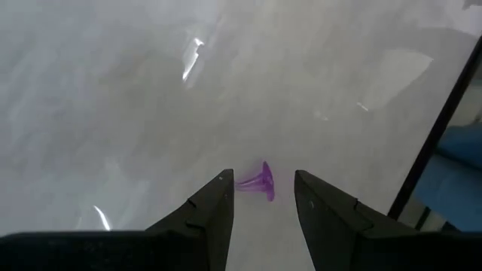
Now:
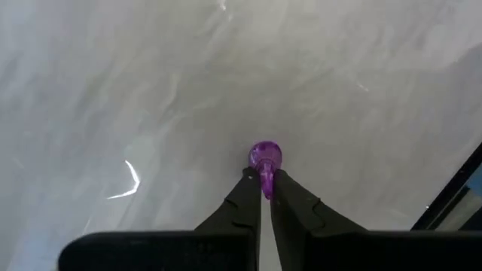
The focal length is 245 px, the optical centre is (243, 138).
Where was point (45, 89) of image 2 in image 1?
[114, 146]
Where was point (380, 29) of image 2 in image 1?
[336, 93]
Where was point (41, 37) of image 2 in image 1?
[116, 111]
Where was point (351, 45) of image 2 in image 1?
[318, 104]
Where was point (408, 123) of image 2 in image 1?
[363, 154]
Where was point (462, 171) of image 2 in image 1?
[406, 187]
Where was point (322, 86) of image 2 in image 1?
[302, 132]
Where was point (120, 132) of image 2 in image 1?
[162, 174]
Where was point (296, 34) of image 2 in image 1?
[282, 99]
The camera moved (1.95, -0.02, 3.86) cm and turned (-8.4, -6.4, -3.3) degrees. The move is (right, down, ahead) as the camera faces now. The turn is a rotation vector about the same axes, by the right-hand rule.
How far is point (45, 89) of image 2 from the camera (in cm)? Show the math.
Match in image 1: (114, 146)
Lens distortion: small
With the camera's turn undone = (114, 146) rotated by (8.4, 6.4, 3.3) degrees = (147, 104)
Disparity in x = 147 − 45 = 102 px
Pixels from centre = 147 − 243 = -96 px
Depth = (focal length × move right − pixels from centre × move ahead) ÷ disparity = (245 × 1.95 − (-96) × 3.86) ÷ 102 = (477.75 − (-370.56)) ÷ 102 = 848.31 ÷ 102 = 8.3 cm
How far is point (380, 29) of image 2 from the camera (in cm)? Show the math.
Match in image 1: (336, 93)
Lens distortion: small
With the camera's turn undone = (336, 93) rotated by (8.4, 6.4, 3.3) degrees = (377, 58)
Disparity in y = 58 − 29 = 29 px
Pixels from centre = 58 − 138 = -80 px
Depth = (focal length × move down − pixels from centre × move ahead) ÷ disparity = (245 × (-0.02) − (-80) × 3.86) ÷ 29 = (-4.9 − (-308.8)) ÷ 29 = 303.9 ÷ 29 = 10.5 cm
